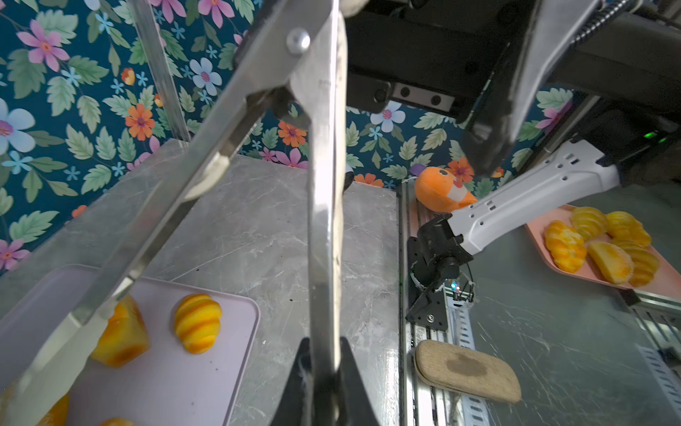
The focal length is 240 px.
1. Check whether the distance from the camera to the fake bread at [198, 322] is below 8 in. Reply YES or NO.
NO
